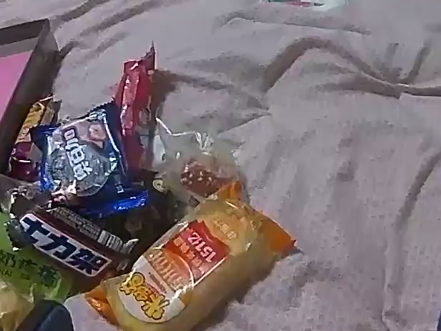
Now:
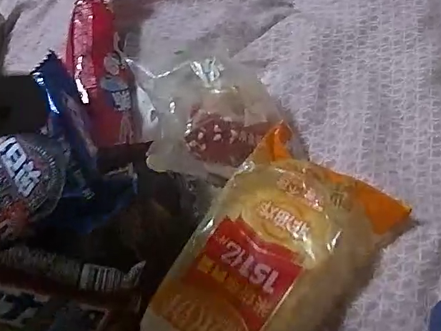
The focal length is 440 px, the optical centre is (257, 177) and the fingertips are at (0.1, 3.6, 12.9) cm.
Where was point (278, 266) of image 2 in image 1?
[216, 250]
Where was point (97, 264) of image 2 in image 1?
[110, 233]
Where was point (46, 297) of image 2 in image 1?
[75, 241]
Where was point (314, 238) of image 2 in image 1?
[239, 241]
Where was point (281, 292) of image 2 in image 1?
[215, 262]
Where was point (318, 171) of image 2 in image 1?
[249, 210]
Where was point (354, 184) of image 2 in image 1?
[266, 220]
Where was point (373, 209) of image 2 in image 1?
[274, 236]
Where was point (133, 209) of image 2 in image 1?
[139, 208]
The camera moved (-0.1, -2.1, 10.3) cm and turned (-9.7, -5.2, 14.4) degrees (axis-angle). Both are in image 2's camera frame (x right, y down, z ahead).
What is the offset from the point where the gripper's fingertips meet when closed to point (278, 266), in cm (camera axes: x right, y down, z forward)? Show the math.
Same point in image 1: (216, 250)
Lens distortion: small
Without the rotation = (216, 250) rotated by (9.7, 5.2, -14.4) degrees = (266, 178)
Parallax in y = 178 − 266 = -88 px
Pixels from centre = 178 − 177 = 1 px
Depth = (focal length × move down − pixels from centre × move ahead) / parallax = (440 × (-2.1) − 1 × 10.3) / (-88) = (-924 − 10.3) / (-88) = -934.3 / (-88) = 10.6 cm
Right of the camera = (x − centre x) × depth / focal length = (278 − 257) × 10.6 / 440 = 0.5 cm
Down from the camera = (y − centre y) × depth / focal length = (266 − 177) × 10.6 / 440 = 2.1 cm
Offset = (right, down, depth) − fingertips = (0.5, 2.1, 10.6) − (0.1, 3.6, 12.9) = (0.4, -1.5, -2.3) cm
If I closed now, would that point be between the fingertips? no
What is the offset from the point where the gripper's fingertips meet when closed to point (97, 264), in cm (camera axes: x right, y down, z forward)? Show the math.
Same point in image 1: (110, 233)
Lens distortion: large, but it mostly cancels out here
Without the rotation = (110, 233) rotated by (9.7, 5.2, -14.4) degrees = (163, 187)
Parallax in y = 187 − 264 = -77 px
Pixels from centre = 187 − 177 = 10 px
Depth = (focal length × move down − pixels from centre × move ahead) / parallax = (440 × (-2.1) − 10 × 10.3) / (-77) = (-924 − 103) / (-77) = -1027 / (-77) = 13.3 cm
Right of the camera ≈ -5.2 cm
Down from the camera ≈ 2.8 cm
Offset = (right, down, depth) − fingertips = (-5.2, 2.8, 13.3) − (0.1, 3.6, 12.9) = (-5.3, -0.8, 0.4) cm
If I closed now, would that point be between the fingertips? no
